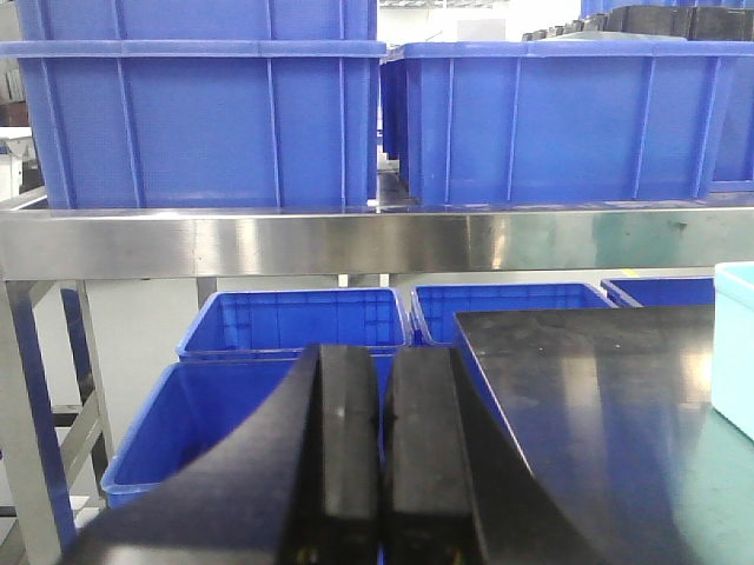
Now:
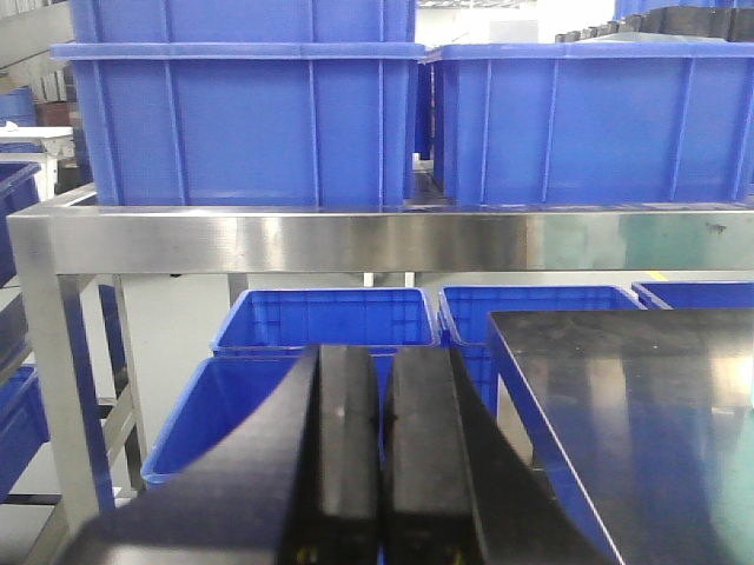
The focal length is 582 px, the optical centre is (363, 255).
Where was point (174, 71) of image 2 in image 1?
[127, 69]
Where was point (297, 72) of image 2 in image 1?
[255, 70]
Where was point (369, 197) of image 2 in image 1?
[331, 197]
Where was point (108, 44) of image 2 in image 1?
[57, 41]
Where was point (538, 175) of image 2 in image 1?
[503, 175]
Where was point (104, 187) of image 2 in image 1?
[55, 190]
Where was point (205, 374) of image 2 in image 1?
[170, 380]
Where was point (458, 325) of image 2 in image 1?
[430, 325]
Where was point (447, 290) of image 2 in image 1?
[419, 289]
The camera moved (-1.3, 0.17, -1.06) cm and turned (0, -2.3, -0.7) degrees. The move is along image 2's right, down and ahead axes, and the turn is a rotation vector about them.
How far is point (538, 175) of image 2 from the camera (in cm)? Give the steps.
In image 1: (503, 175)
Lens distortion: small
Without the rotation = (503, 175) rotated by (0, 2.3, 0.7) degrees = (529, 176)
Shift in x = 529 − 538 = -9 px, too small to triangulate
Depth ≈ 62.4 cm
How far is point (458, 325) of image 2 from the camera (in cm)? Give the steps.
In image 1: (430, 325)
Lens distortion: small
Without the rotation = (430, 325) rotated by (0, 2.3, 0.7) degrees = (453, 326)
Shift in x = 453 − 458 = -5 px, too small to triangulate
Depth ≈ 133.3 cm
